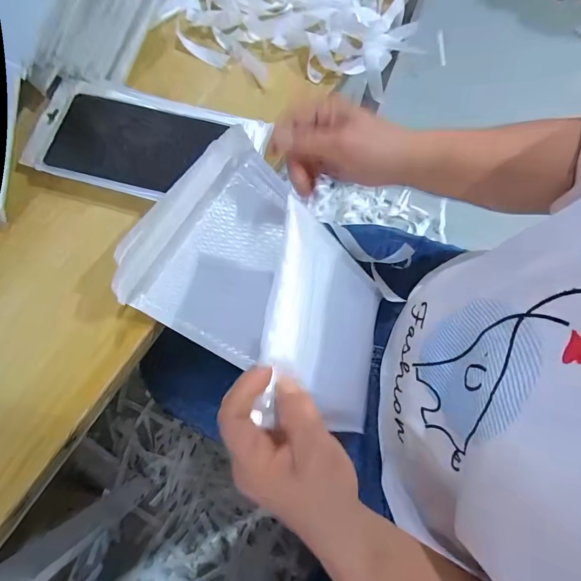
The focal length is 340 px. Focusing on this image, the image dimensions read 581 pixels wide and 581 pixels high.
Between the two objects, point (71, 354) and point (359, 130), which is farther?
point (71, 354)

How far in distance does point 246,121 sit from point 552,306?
0.35 m

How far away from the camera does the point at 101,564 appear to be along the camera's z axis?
829 millimetres

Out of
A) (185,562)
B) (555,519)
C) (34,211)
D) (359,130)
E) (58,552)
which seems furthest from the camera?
(185,562)

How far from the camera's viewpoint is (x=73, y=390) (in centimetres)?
32.7

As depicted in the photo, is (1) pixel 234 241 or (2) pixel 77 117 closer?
(1) pixel 234 241

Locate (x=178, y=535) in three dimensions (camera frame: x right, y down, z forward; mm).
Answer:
(-291, 636, 883)

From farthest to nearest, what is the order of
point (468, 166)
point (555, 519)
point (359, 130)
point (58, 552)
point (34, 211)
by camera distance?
point (58, 552) > point (34, 211) > point (468, 166) > point (359, 130) > point (555, 519)

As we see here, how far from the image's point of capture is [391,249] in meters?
0.46

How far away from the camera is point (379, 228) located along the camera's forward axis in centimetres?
52.6

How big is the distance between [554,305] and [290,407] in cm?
17.9

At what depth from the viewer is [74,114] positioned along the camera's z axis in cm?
39.9

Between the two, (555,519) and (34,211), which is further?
(34,211)

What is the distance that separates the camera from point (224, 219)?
34.9 centimetres

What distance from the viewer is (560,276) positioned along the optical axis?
0.697 ft

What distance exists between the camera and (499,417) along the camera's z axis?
8.49 inches

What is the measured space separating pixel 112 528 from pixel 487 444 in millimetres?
979

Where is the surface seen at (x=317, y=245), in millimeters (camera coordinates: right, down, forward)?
(24, -40, 302)

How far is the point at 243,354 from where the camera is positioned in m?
0.38

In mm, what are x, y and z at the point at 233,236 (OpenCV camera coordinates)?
(-60, -56, 356)

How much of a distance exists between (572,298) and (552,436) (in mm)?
81

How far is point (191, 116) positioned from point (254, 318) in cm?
24.4

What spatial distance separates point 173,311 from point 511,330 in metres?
0.29
